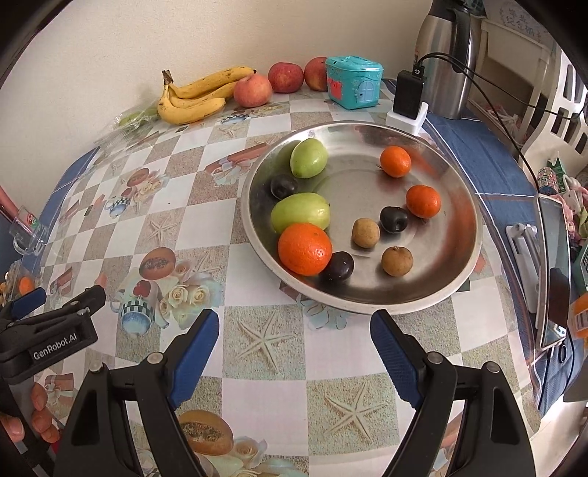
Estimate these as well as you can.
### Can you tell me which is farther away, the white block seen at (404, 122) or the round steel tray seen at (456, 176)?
The white block lies farther out.

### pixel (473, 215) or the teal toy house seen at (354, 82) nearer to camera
Pixel (473, 215) is closer to the camera.

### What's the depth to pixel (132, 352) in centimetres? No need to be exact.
About 16 centimeters.

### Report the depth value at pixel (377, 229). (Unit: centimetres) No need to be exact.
It's about 18 centimeters away.

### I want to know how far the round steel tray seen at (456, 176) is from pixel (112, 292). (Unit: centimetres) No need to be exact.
Roughly 41 centimeters in a straight line.

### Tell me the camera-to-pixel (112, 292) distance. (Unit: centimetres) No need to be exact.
Somewhere near 20 centimeters.

